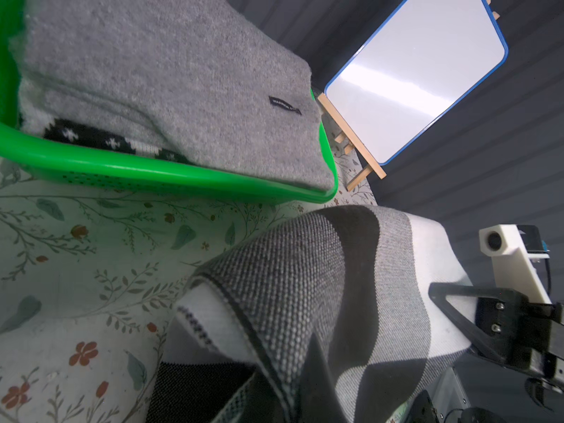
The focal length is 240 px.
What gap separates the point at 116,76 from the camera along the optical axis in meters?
0.17

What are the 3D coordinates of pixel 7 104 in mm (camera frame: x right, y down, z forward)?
(-215, -79, 191)

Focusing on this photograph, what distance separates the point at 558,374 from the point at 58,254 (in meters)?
0.41

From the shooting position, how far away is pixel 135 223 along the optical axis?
243 mm

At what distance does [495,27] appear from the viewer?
41.3cm

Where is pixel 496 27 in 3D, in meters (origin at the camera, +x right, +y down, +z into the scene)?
(0.384, -0.308, 0.413)

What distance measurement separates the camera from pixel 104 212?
9.05 inches

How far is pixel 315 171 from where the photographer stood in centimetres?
30.2

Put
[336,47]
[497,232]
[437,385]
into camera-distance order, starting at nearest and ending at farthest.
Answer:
[497,232] → [437,385] → [336,47]

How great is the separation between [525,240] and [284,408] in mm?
312

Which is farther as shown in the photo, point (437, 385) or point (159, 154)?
point (437, 385)

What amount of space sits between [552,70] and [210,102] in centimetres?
67.1

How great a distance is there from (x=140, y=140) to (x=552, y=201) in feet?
2.38

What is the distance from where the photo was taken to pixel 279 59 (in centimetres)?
33.8

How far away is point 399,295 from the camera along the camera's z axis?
0.692 ft

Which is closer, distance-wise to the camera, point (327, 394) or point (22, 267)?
point (327, 394)

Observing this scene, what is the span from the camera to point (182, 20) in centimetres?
25.1

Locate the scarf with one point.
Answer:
(298,279)
